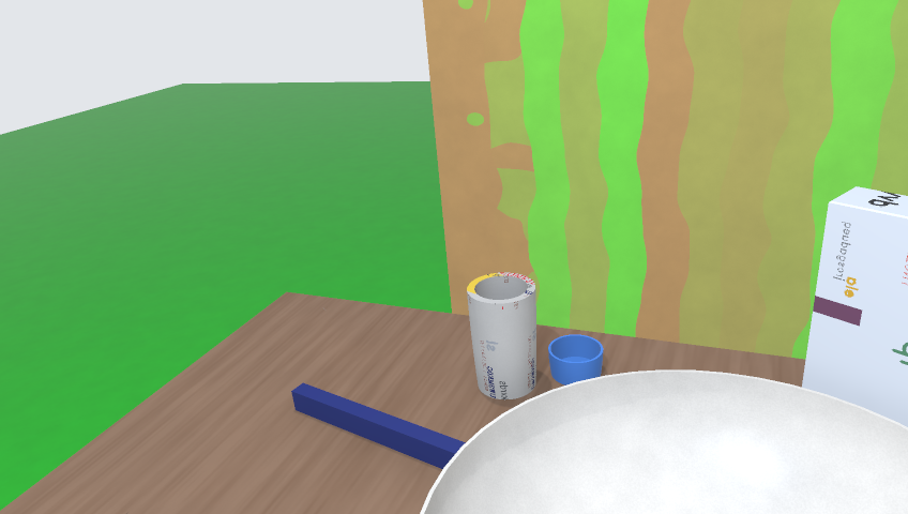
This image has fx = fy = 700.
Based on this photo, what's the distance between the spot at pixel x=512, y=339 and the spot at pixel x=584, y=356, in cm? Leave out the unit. 7.5
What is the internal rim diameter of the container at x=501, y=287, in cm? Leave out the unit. 3.3
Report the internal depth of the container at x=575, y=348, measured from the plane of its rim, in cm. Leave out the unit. 1.6
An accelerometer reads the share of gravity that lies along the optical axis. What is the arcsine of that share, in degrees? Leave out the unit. 24
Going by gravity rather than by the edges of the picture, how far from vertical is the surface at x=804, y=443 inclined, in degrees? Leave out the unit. 32
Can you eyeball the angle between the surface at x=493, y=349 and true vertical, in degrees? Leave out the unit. 2
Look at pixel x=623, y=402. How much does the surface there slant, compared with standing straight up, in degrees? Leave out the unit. 19
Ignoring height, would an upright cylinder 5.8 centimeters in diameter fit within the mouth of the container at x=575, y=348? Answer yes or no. No
